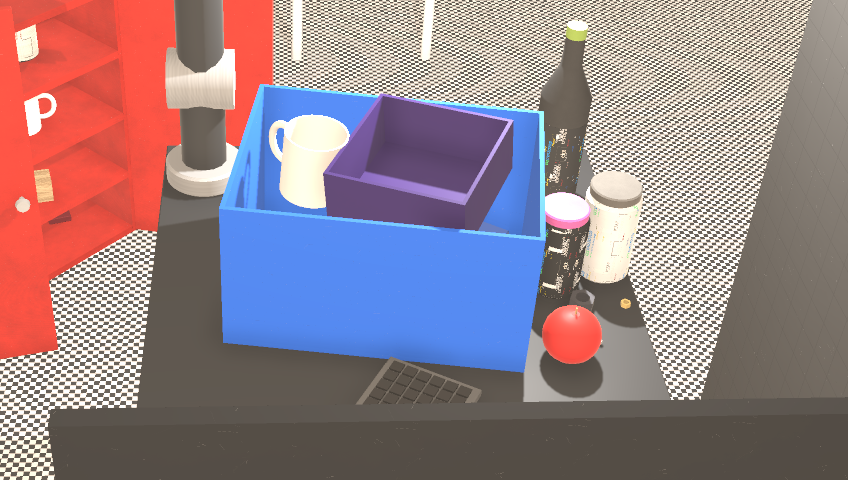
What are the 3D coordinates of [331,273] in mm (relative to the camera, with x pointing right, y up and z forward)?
(-116, -42, 1617)

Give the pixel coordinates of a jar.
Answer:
(563,244)

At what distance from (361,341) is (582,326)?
28.9cm

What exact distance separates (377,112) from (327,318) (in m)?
0.293

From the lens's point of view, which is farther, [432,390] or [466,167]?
[466,167]

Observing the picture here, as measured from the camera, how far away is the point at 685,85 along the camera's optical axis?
3799 mm

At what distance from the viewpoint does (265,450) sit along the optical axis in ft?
3.503

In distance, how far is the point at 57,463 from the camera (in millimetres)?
1055

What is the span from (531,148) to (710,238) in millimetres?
1485

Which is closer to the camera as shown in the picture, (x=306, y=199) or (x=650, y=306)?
(x=306, y=199)

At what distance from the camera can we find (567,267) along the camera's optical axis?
70.20 inches

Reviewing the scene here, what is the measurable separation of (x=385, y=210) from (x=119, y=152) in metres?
1.476

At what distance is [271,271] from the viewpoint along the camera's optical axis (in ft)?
5.322

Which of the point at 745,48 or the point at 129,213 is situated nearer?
the point at 129,213

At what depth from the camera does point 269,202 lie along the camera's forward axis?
1922mm

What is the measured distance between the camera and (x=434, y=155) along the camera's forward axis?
1.772 metres

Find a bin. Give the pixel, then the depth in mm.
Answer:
[422, 164], 1757 mm

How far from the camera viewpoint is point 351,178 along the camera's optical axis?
5.294ft

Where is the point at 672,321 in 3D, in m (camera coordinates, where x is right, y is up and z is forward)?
(0.568, -0.186, 2.938)
